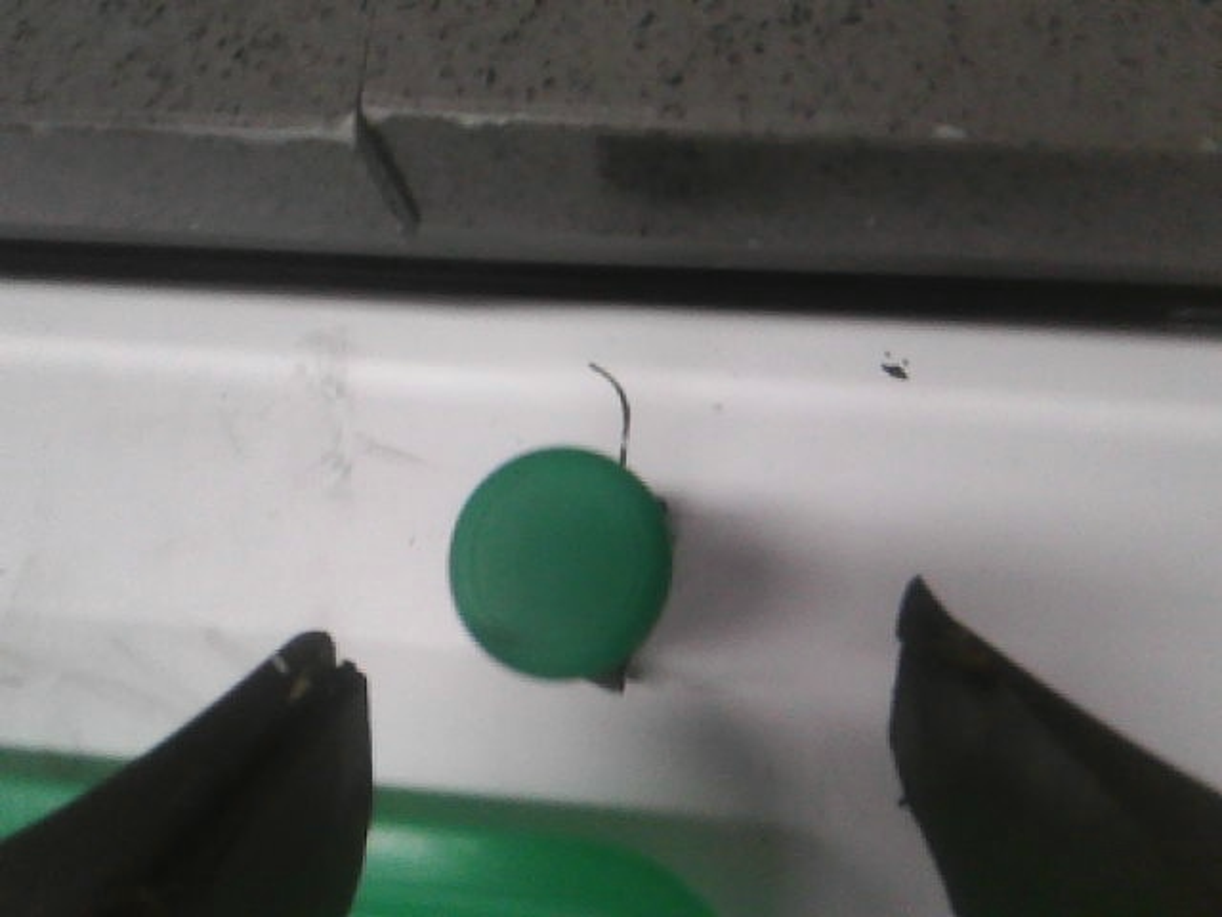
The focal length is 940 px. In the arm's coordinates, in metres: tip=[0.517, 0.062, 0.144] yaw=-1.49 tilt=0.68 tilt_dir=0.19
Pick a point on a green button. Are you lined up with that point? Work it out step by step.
Green button: at (562, 543)
Going straight down, the gripper lands at: (668, 716)
Offset right in the picture ≈ -0.014 m
Offset up in the picture ≈ 0.026 m
Picture right, in the arm's axes = (cos(yaw), sin(yaw)) = (cos(-1.49), sin(-1.49)) = (0.081, -0.997)
Picture up, in the arm's axes = (-sin(yaw), cos(yaw)) = (0.997, 0.081)
Move = offset right · picture right + offset up · picture up = -0.014 · (0.081, -0.997) + 0.026 · (0.997, 0.081) = (0.025, 0.016) m
Target = tip + move = (0.517, 0.062) + (0.025, 0.016) = (0.542, 0.078) m
Length of the move = √(0.025² + 0.016²) = 0.030 m
Lined up (within 0.02 m)? 0.030 ≥ 0.02, so no
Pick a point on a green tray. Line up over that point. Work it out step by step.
Green tray: at (434, 864)
Going straight down, the gripper lands at: (668, 716)
Offset right in the picture ≈ -0.045 m
Offset up in the picture ≈ -0.027 m
Picture right, in the arm's axes = (cos(yaw), sin(yaw)) = (cos(-1.49), sin(-1.49)) = (0.081, -0.997)
Picture up, in the arm's axes = (-sin(yaw), cos(yaw)) = (0.997, 0.081)
Move = offset right · picture right + offset up · picture up = -0.045 · (0.081, -0.997) + (-0.027) · (0.997, 0.081) = (-0.031, 0.043) m
Target = tip + move = (0.517, 0.062) + (-0.031, 0.043) = (0.486, 0.105) m
Length of the move = √((-0.031)² + 0.043²) = 0.053 m
Already lined up (within 0.02 m)? 0.053 ≥ 0.02, so no
